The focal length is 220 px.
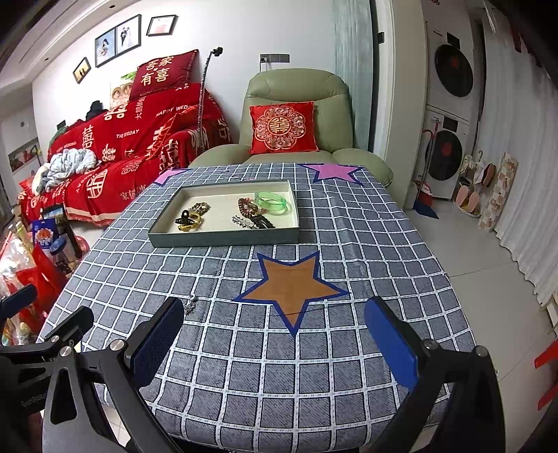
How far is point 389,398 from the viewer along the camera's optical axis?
0.548 ft

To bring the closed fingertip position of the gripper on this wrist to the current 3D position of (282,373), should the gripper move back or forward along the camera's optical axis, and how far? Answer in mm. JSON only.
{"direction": "forward", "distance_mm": 80}

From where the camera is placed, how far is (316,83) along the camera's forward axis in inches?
46.72

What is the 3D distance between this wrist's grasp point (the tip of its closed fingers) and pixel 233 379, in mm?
152

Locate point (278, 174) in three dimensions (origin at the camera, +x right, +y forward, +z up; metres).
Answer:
(0.015, 0.643, 0.195)

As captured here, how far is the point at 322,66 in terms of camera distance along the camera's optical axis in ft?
4.720

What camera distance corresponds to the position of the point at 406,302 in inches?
10.57

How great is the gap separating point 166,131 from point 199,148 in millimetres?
261

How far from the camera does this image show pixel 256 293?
0.302m

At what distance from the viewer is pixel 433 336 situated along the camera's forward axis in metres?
0.217

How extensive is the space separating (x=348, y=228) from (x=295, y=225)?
0.361ft

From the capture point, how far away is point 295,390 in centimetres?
19.2

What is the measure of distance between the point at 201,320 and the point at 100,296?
0.710 feet

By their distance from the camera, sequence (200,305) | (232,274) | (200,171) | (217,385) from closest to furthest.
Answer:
1. (217,385)
2. (200,305)
3. (232,274)
4. (200,171)

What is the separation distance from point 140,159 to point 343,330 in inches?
63.37

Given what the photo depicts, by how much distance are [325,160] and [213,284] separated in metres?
0.938

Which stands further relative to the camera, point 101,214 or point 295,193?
point 101,214

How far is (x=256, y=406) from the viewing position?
17.8cm

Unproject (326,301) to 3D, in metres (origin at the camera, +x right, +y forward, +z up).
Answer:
(0.074, 0.284, -0.089)

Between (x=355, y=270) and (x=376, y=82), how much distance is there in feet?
4.757

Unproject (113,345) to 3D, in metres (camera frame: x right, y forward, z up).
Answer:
(-0.064, 0.060, -0.043)

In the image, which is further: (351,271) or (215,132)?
(215,132)

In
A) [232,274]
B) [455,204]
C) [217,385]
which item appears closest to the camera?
[217,385]

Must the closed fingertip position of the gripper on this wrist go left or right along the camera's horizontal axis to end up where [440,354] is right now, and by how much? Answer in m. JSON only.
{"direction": "right", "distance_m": 0.061}

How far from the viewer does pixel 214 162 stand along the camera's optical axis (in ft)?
3.170

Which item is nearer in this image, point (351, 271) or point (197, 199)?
point (351, 271)

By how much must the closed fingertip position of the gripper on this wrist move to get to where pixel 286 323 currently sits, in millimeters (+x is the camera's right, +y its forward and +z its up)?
(16, 133, -75)
